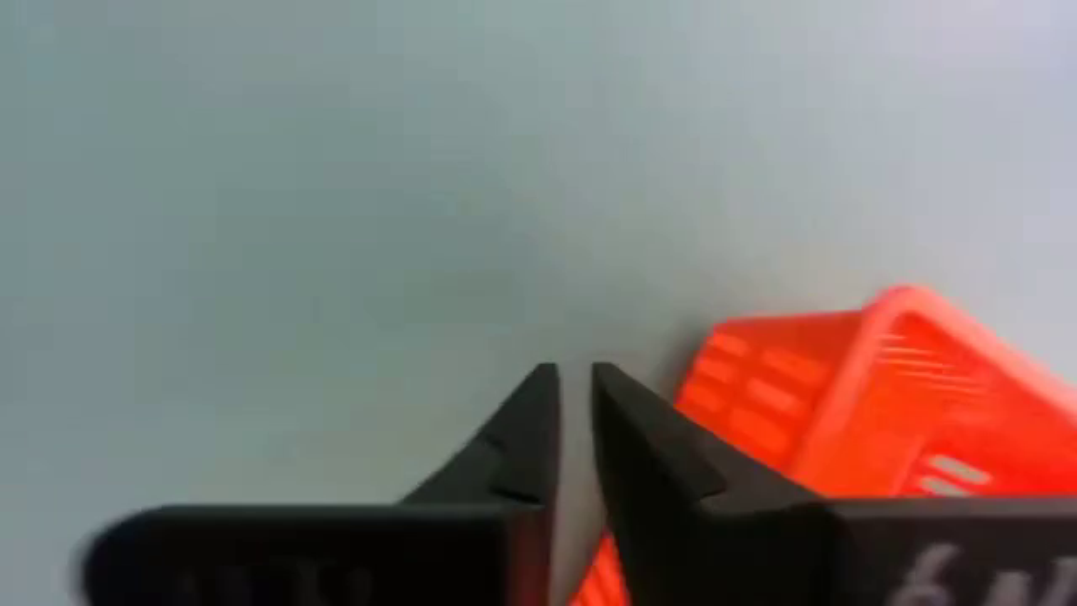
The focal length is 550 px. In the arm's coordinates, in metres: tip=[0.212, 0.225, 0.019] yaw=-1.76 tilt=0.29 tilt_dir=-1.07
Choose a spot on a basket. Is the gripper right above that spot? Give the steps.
Basket: pixel (838, 372)
Spot straight below the gripper: (547, 349)
Error right in the picture ≈ 0.042 m
Error up in the picture ≈ 0.007 m, after correcting for the viewing angle (in raw pixels, the point is below the landing spot)
Picture right, in the arm's axes = (cos(yaw), sin(yaw)) = (cos(-1.76), sin(-1.76)) = (-0.188, -0.982)
Picture up, in the arm's axes = (-sin(yaw), cos(yaw)) = (0.982, -0.188)
Move = error right * picture right + error up * picture up = 0.042 * (-0.188, -0.982) + 0.007 * (0.982, -0.188) = (-0.001, -0.043) m
Goal = tip + move = (0.212, 0.225) + (-0.001, -0.043) = (0.211, 0.182) m
Distance to move = sqrt((-0.001)^2 + (-0.043)^2) = 0.043 m
Lined up (within 0.02 m)? 0.043 >= 0.02, so no
